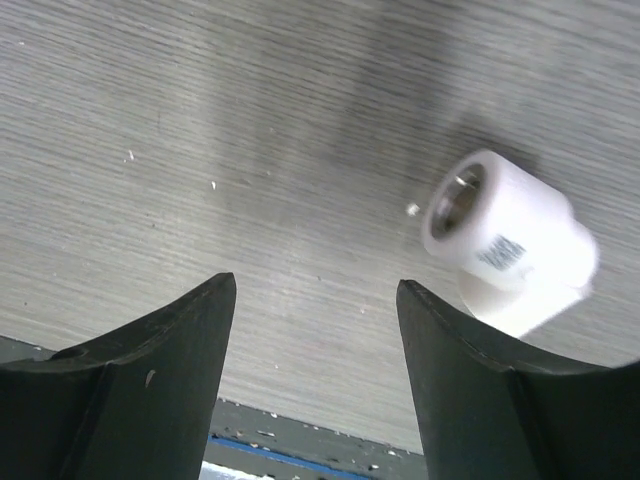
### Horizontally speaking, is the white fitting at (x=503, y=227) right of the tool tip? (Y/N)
Y.

